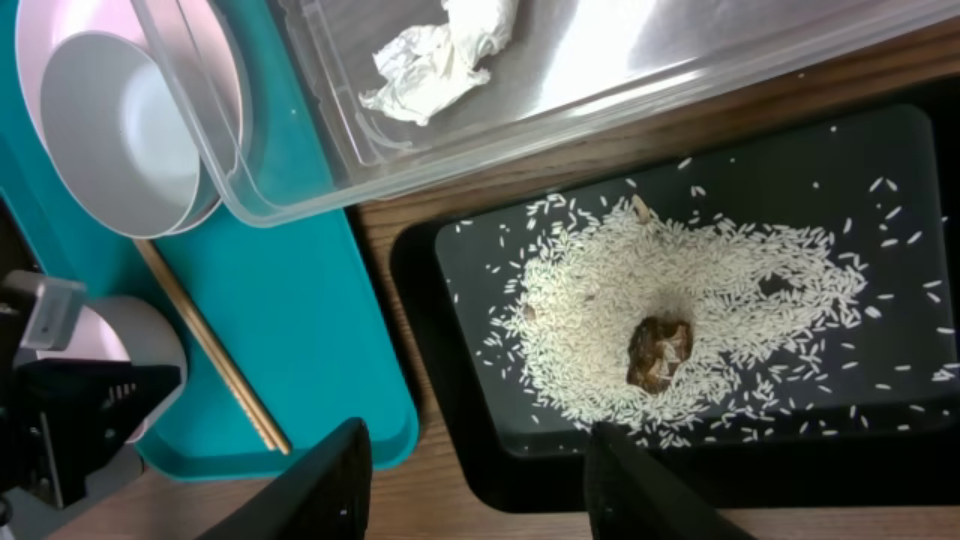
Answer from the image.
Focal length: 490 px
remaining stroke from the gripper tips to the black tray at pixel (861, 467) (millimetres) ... 114
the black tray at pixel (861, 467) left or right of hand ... right
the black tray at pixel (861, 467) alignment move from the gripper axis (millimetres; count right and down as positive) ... [199, 126]
